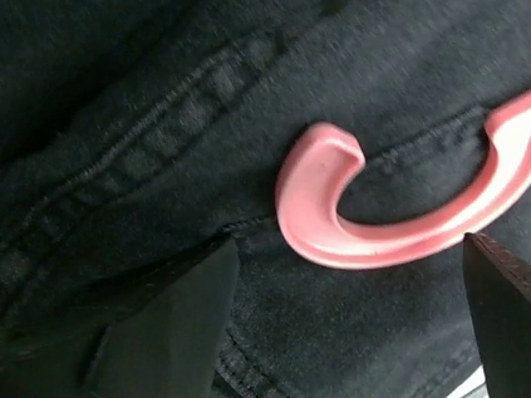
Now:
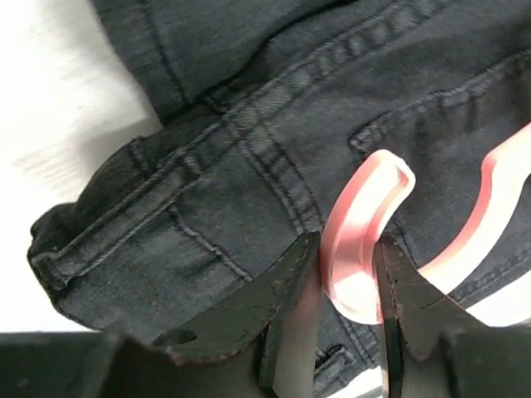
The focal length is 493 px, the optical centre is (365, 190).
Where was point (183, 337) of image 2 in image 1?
on the gripper
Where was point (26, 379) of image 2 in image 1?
on the gripper
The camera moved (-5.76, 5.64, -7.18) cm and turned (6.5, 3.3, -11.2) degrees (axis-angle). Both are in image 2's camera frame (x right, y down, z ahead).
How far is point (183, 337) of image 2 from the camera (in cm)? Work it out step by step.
Same point in image 1: it moves with the camera, so can't triangulate
Depth ≈ 7.4 cm
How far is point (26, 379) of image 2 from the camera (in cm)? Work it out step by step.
Same point in image 1: it moves with the camera, so can't triangulate
Depth ≈ 3.2 cm
